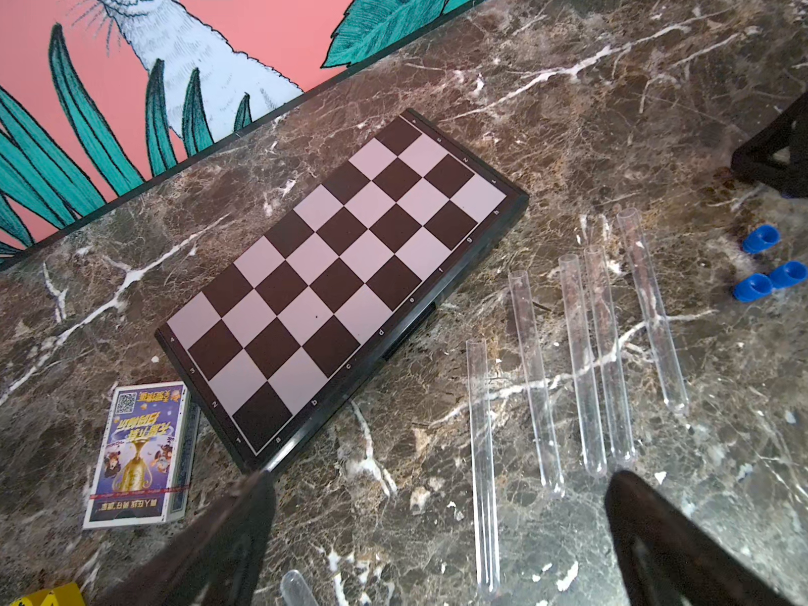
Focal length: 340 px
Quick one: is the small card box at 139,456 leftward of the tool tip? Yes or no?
yes
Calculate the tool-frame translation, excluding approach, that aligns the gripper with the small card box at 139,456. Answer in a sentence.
To center the small card box at 139,456 on the tool axis, the gripper moves 21.1 cm left and 11.8 cm down.
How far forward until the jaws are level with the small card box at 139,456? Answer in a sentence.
The along-axis distance from the fingertips to the small card box at 139,456 works out to 10.5 cm.
